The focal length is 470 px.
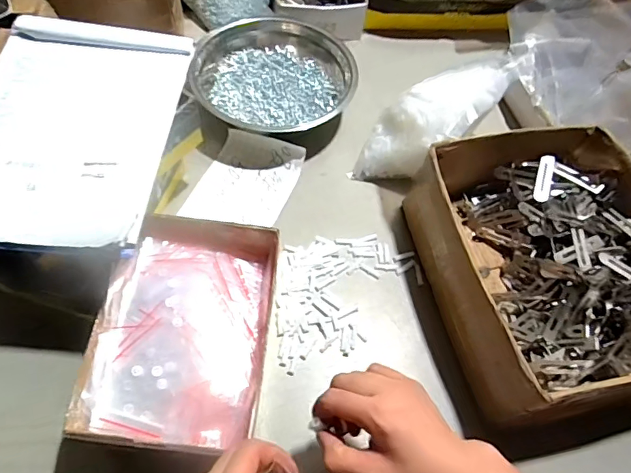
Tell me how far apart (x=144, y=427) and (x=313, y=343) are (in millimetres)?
205

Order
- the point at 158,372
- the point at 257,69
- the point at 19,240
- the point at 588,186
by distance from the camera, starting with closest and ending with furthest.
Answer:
the point at 19,240 < the point at 158,372 < the point at 588,186 < the point at 257,69

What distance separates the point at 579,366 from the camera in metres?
0.527

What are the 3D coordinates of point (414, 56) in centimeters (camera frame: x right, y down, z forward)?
(19.6, -36.1, 94.4)

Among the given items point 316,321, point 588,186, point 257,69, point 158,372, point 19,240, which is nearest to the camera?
point 19,240

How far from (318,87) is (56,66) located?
38.3 centimetres

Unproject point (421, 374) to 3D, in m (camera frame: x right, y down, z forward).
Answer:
(0.124, 0.163, 0.557)

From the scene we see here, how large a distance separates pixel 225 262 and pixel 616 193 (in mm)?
499

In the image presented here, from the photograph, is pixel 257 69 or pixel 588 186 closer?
pixel 588 186

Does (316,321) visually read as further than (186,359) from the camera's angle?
Yes

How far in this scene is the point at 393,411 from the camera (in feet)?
1.236

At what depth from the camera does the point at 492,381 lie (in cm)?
50.4

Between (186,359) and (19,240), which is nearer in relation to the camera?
(19,240)

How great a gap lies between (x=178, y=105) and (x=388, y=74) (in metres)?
0.587

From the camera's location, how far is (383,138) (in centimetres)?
67.1

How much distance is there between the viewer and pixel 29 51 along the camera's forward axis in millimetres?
541

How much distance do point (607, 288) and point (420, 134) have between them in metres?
0.292

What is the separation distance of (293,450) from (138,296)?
0.239 meters

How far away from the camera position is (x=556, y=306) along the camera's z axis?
57.8 cm

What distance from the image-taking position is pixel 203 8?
2.702ft

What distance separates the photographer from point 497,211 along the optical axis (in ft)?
2.164

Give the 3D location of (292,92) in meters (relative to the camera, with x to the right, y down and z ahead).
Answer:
(-0.038, -0.233, 0.753)

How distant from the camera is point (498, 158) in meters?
0.642
